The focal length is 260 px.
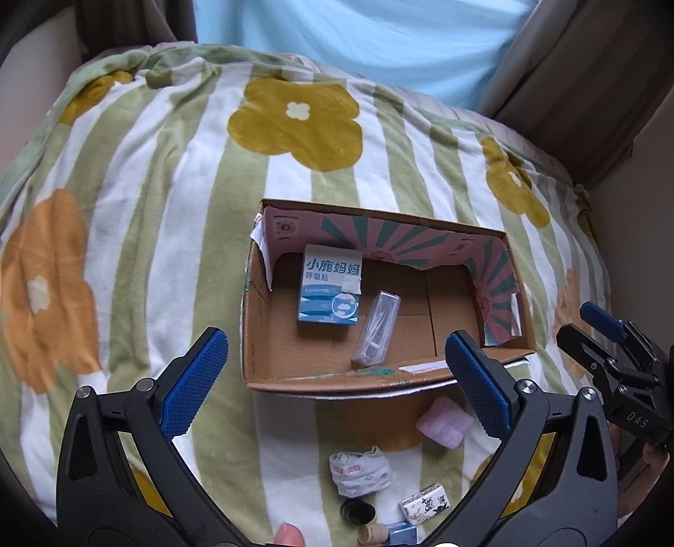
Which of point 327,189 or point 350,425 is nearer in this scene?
point 350,425

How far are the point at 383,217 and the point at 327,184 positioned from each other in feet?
0.51

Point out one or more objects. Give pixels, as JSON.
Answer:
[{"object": "clear packet", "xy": [376, 330]}]

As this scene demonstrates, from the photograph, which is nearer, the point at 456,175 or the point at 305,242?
the point at 305,242

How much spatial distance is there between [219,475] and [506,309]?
0.43 m

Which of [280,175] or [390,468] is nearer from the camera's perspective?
[390,468]

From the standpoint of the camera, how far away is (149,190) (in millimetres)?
312

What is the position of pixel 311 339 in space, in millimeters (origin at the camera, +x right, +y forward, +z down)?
(-30, 298, 76)

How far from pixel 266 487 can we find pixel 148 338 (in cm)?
23.1

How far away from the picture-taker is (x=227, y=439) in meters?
0.23

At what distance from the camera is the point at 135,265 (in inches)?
10.98

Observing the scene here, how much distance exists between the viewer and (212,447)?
0.739 feet

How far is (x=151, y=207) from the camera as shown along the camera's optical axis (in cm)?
30.9

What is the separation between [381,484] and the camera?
0.24 m

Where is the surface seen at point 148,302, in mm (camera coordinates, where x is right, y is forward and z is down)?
(-244, 272, 37)

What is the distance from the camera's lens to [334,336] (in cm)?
30.6

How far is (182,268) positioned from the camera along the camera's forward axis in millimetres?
300

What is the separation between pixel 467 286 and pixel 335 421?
0.931ft
